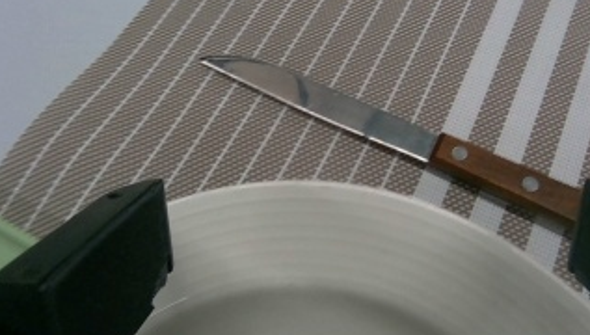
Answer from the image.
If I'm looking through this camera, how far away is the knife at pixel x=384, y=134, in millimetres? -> 163 millimetres.
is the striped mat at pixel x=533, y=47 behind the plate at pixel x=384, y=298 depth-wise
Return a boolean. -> True
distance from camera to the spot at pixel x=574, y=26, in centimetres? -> 18 centimetres.
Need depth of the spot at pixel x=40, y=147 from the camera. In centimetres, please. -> 17 centimetres.
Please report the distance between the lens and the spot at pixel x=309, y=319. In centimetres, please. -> 12 centimetres.
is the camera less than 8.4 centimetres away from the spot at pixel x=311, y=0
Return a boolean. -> False
